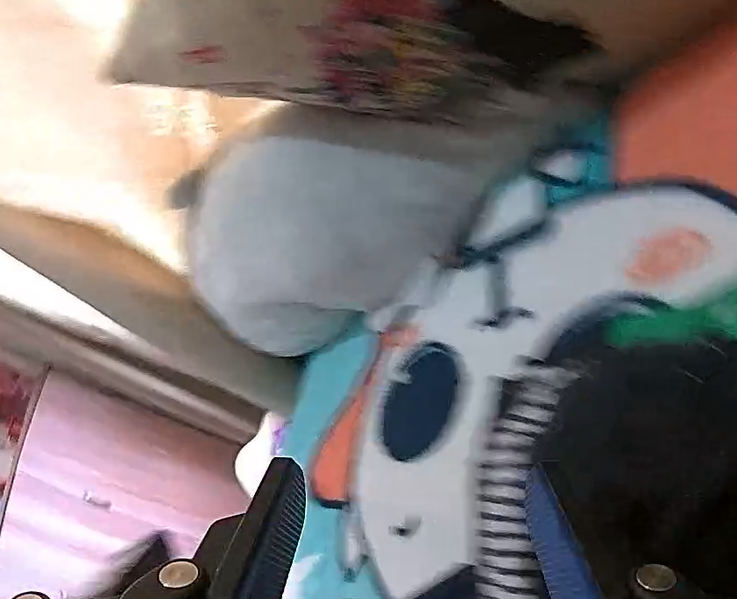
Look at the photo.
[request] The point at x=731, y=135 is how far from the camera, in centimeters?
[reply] 19.9
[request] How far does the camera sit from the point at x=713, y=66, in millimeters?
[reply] 220
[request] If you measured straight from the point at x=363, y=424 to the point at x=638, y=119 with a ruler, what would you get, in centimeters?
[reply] 30.1
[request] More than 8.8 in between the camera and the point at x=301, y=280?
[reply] Yes
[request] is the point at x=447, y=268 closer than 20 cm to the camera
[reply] No
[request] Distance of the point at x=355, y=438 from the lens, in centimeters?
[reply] 42.6
